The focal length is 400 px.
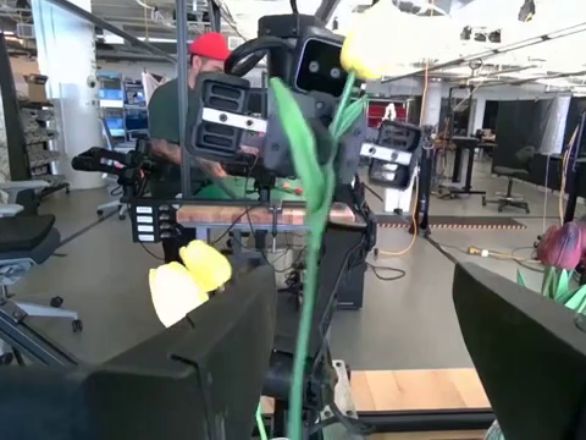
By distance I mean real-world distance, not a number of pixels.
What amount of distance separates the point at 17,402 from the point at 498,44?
5.675 meters

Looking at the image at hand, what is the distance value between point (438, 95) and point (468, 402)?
499.9 centimetres

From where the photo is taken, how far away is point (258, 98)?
11.77 inches

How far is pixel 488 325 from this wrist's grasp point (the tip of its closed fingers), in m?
0.036

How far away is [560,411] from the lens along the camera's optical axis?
0.198 feet

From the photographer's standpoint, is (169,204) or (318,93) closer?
(318,93)

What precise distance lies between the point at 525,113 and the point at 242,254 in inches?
153.45

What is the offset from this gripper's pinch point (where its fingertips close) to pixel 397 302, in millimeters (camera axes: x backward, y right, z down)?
(-2534, 689, 538)

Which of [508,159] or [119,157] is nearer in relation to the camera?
[119,157]

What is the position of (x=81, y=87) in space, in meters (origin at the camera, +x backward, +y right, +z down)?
(-4.721, -2.433, -1.529)

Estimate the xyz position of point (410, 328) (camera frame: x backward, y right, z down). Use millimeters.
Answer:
(-2330, 705, 644)

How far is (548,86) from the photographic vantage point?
15.117 ft

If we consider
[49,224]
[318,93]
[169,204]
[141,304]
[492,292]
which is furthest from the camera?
[141,304]

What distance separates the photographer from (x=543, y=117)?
4.448m

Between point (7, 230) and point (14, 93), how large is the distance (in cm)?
139.3

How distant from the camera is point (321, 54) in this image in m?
0.310

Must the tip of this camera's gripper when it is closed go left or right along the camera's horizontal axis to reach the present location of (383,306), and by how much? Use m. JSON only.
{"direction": "right", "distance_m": 0.584}

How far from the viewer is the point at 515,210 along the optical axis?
475.4 centimetres

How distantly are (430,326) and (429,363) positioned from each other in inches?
14.58

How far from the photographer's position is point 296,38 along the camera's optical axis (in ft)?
1.041

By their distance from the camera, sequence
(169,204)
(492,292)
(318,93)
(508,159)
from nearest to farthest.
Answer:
(492,292) → (318,93) → (169,204) → (508,159)

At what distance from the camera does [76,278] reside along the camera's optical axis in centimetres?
295.7

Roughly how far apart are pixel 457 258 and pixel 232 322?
3636 millimetres

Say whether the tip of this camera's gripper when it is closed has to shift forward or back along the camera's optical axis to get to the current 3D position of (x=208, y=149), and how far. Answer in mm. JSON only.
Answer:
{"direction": "forward", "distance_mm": 194}

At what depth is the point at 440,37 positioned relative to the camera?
478.5cm

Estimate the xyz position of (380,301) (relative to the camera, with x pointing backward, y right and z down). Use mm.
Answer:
(-2664, 595, 550)
